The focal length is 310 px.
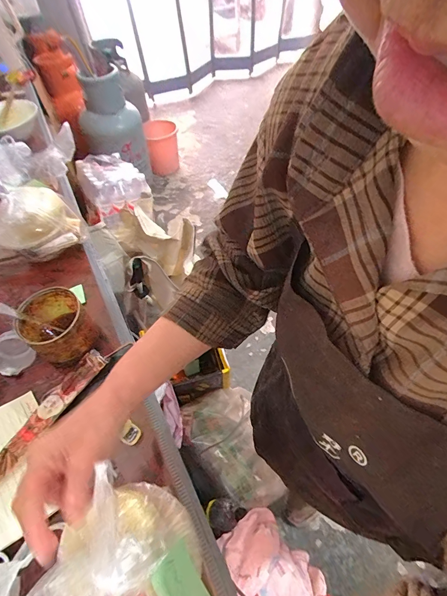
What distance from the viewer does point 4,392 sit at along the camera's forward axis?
50.8 cm

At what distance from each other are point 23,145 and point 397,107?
1082 millimetres

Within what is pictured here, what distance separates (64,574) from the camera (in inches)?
10.47

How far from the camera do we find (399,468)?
19.9 centimetres

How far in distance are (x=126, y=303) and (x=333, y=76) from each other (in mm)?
915

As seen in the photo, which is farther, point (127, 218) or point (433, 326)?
point (127, 218)

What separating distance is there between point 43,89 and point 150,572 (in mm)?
1738

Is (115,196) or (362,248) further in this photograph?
(115,196)

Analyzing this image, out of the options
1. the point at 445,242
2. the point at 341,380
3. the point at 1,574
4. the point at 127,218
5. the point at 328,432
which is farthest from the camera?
the point at 127,218

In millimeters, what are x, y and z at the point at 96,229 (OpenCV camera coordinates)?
(-364, -197, 891)

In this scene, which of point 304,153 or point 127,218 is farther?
point 127,218

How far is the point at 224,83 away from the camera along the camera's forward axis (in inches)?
97.47

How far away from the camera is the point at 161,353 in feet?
1.102

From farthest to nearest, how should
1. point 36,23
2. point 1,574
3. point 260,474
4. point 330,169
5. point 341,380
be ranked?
point 36,23 > point 260,474 > point 1,574 > point 341,380 > point 330,169

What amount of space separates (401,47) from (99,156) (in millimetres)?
1469

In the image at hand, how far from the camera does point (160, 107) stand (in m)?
2.477

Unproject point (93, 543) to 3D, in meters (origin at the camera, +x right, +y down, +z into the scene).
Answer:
(-0.117, 0.221, 0.281)

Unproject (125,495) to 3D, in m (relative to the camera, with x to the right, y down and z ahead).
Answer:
(-0.099, 0.199, 0.315)

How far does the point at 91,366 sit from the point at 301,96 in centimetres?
46.0

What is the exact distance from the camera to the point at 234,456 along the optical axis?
882 millimetres

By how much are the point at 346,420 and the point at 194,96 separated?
2784 mm

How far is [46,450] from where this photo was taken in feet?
0.865

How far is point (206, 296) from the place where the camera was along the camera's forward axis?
351 millimetres
